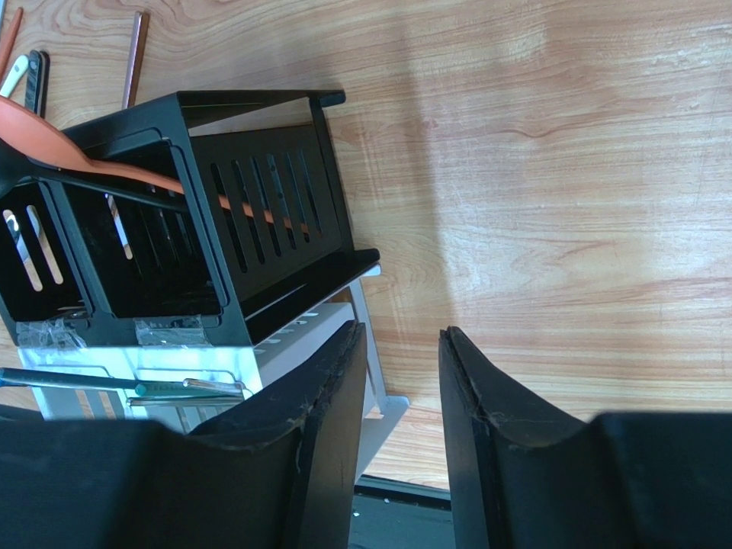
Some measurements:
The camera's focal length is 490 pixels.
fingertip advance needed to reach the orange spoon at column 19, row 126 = 80 millimetres.
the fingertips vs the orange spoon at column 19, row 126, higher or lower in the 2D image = Lower.
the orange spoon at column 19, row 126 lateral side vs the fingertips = Left.
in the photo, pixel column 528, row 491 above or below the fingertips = Below.
